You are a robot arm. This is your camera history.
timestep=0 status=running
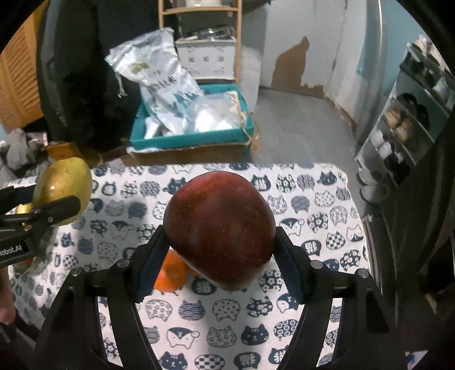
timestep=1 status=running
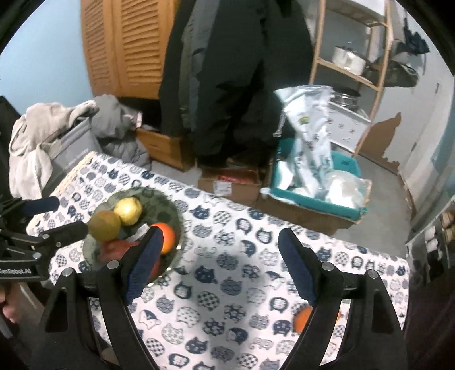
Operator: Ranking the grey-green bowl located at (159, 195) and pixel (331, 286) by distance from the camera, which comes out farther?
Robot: The grey-green bowl located at (159, 195)
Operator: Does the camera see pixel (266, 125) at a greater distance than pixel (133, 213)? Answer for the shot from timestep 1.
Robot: Yep
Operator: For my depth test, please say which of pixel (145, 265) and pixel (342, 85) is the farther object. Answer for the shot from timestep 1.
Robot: Pixel (342, 85)
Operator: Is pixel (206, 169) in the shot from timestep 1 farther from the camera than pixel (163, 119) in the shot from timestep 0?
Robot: Yep
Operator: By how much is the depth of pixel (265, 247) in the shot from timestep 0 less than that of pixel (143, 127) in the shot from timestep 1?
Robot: 84.5 centimeters
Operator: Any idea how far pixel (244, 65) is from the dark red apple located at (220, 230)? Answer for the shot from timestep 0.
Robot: 104.0 centimeters
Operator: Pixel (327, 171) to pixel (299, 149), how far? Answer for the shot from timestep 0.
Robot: 68.8 centimeters
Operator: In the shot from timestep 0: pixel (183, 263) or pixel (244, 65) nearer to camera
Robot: Pixel (183, 263)
